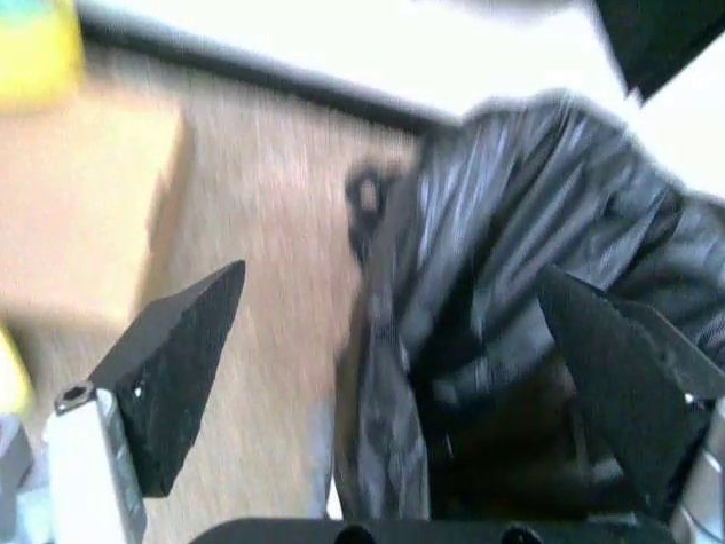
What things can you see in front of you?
I can see a shiny black plastic bag, a tan box-like object, some blurry yellow items, a tan floor, a pale wall with a dark strip along its base, and my gripper's black fingers.
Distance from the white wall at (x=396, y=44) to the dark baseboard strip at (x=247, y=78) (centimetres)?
18.8 cm
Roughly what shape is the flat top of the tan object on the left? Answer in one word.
Rectangular
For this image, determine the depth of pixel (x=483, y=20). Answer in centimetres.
39.2 cm
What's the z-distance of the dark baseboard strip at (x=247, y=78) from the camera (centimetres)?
46.1 cm
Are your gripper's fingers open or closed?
The gripper's fingers are open, with a wide gap between them.
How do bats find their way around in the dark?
Many bats use echolocation, making high-pitched calls and listening for the echoes.
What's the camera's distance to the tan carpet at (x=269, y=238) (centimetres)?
46.3 cm
